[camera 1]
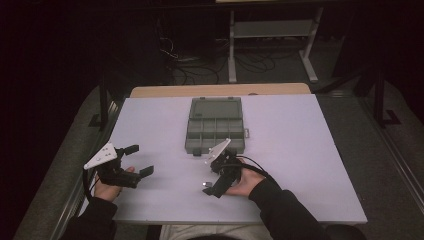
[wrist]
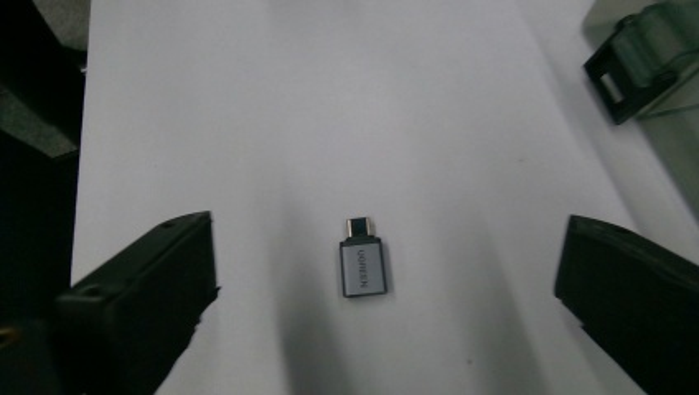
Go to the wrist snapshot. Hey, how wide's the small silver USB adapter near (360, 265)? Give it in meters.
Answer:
About 0.014 m, judging by the image.
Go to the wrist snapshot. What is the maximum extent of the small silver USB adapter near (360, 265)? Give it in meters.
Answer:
Around 0.026 m long.
